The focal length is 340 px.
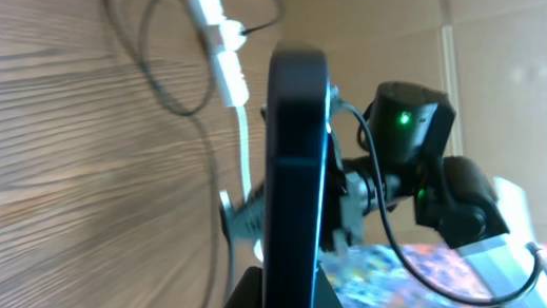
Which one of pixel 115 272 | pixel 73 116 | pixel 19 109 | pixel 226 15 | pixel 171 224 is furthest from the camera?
pixel 226 15

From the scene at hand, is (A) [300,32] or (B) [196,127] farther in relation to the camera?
(A) [300,32]

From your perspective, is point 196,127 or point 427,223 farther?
point 196,127

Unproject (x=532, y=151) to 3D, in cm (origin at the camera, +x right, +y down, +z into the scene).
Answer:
(66.4, -0.7, 87.7)

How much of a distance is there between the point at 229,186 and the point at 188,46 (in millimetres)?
250

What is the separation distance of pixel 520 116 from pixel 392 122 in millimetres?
769

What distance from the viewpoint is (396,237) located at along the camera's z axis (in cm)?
102.8

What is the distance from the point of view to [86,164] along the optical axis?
1.160 ft

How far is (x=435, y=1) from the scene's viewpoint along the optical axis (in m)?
0.886

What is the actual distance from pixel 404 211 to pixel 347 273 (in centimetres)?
28.3

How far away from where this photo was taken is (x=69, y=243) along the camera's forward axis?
324 mm

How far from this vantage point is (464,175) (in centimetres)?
33.3

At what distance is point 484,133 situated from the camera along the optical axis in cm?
90.5

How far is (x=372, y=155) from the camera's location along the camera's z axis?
0.323 meters

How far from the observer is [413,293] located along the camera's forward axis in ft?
3.456

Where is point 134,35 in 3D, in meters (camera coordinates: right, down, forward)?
(-0.181, -0.154, 0.445)

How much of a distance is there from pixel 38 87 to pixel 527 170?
1054mm

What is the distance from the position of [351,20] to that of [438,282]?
80.6 centimetres

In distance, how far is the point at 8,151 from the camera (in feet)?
0.933

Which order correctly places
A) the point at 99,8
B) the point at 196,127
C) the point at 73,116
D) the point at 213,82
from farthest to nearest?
1. the point at 213,82
2. the point at 196,127
3. the point at 99,8
4. the point at 73,116

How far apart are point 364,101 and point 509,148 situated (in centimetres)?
39.2

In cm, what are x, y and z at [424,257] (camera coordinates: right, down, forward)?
(45.0, 31.0, 101.7)
